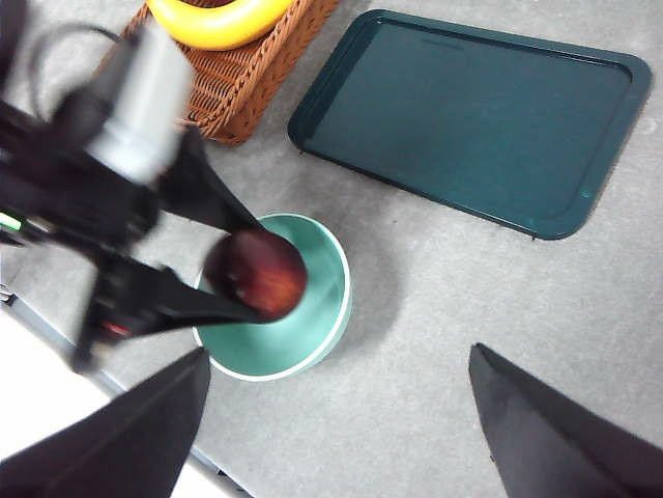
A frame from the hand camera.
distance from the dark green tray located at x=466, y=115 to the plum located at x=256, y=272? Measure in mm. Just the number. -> 229
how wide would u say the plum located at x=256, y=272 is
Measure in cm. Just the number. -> 6.0
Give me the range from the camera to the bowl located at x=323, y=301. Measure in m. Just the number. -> 0.352
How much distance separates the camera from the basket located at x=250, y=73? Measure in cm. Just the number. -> 40.3
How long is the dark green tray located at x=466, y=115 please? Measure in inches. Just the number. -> 10.6
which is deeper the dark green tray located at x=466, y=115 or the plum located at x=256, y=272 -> dark green tray
